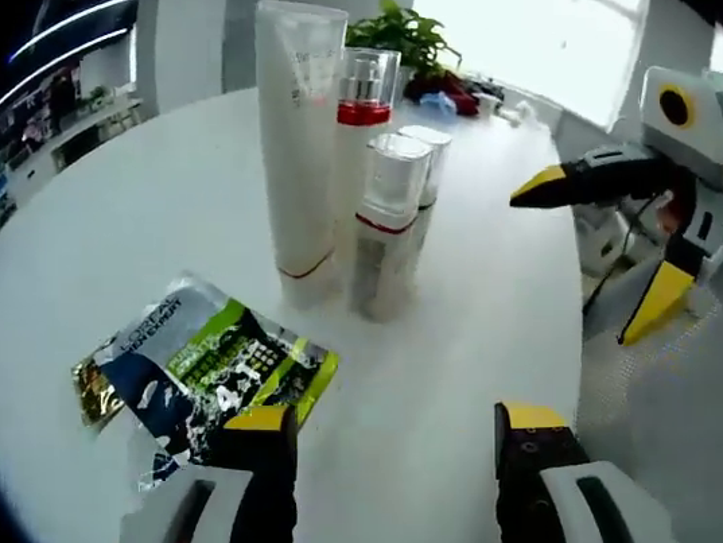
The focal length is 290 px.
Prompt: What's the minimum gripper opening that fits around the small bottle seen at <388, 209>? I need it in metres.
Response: 0.028 metres

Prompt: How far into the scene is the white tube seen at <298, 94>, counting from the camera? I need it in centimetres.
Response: 9.7 centimetres

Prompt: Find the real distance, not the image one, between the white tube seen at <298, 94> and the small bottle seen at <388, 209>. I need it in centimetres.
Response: 6.9 centimetres

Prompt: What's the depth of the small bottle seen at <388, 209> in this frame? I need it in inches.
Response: 5.3 inches

